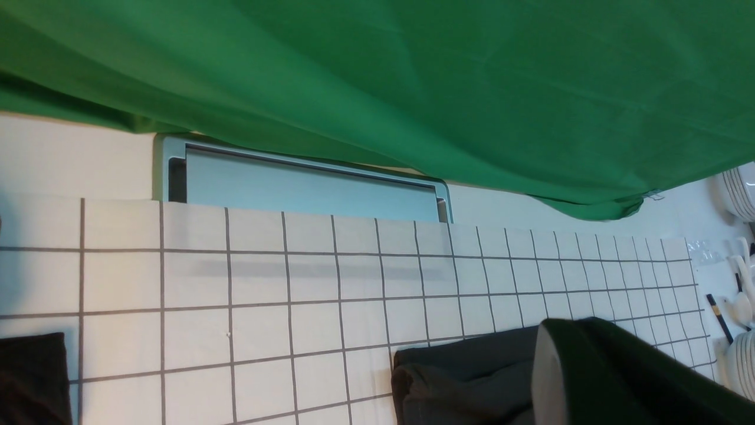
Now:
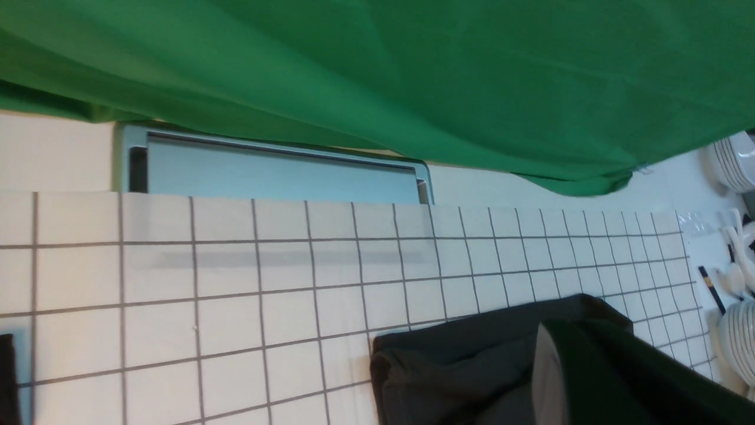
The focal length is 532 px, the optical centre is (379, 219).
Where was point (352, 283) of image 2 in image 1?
[375, 297]
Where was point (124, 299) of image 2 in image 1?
[164, 304]
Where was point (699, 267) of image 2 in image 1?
[707, 295]
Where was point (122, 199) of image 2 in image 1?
[163, 208]
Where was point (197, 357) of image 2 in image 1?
[231, 363]
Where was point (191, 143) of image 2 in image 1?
[229, 157]
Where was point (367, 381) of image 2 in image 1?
[388, 394]
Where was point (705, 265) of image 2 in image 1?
[713, 293]
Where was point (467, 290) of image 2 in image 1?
[484, 309]
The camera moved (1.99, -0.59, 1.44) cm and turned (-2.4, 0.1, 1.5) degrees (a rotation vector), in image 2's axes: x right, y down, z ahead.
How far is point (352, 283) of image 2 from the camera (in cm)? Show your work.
Match in image 1: (375, 297)
Lens distortion: small
Corrected for the turn = (375, 297) rotated by (2.4, -0.1, -1.5) degrees = (376, 274)
Disparity in x = 376 - 352 = 24 px
Pixels from centre = 376 - 379 = -3 px
Depth = (focal length * move right - pixels from centre * move ahead) / disparity = (532 * 1.99 - (-3) * 1.44) / 24 = (1058.68 - (-4.32)) / 24 = 1063 / 24 = 44.3 cm
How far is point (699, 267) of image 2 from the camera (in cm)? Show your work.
Match in image 1: (707, 295)
Lens distortion: small
Corrected for the turn = (707, 295) rotated by (2.4, -0.1, -1.5) degrees = (706, 264)
Disparity in x = 706 - 699 = 7 px, too small to triangulate
Depth by eye ~ 87.7 cm
